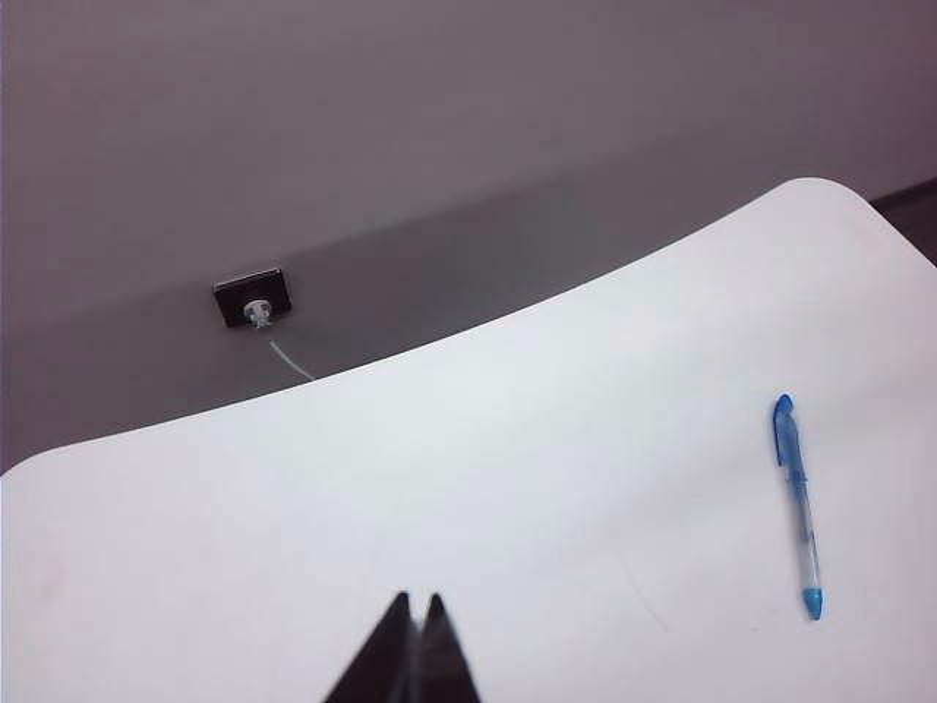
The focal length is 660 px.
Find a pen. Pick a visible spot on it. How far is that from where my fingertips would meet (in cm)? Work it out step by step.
Where the fingertips would meet: at (415, 619), depth: about 9.5 cm
Pen: at (785, 428), depth: about 46.3 cm
Ahead = object depth - fingertip depth = 46.3 - 9.5 = 36.8 cm
Right of the fingertips: about 22.0 cm
Down from the fingertips: about 1.4 cm
Distance = sqrt(ahead^2 + right^2 + down^2) = sqrt(36.8^2 + 22.0^2 + 1.4^2) = 42.9 cm
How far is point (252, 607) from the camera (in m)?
0.377
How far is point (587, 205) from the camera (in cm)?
101.1
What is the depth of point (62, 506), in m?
0.400
